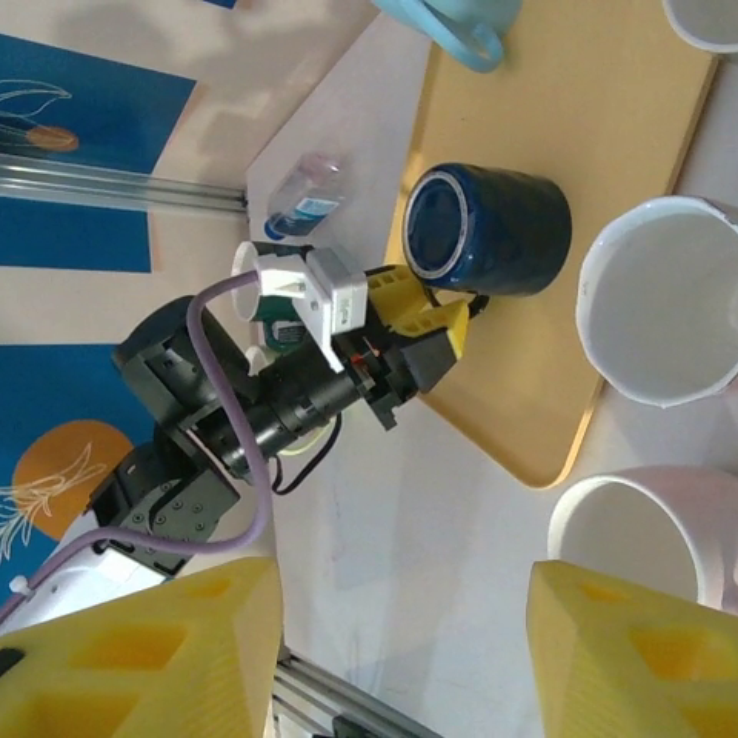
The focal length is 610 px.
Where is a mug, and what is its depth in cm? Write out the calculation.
Position in the image: (500, 231)
Opposite edges: (405, 219), (569, 247)
Size in pixels = sqrt((569 - 405)^2 + (247 - 219)^2) = 166 px
True size ≈ 11.3 cm
Depth = focal length * true size / size in pixels = 610 * 11.3 / 166 = 41.5 cm
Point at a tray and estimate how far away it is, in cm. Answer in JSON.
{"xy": [600, 200], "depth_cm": 39.1}
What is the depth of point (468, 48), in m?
0.432
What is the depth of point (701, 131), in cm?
33.6
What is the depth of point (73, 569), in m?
0.377
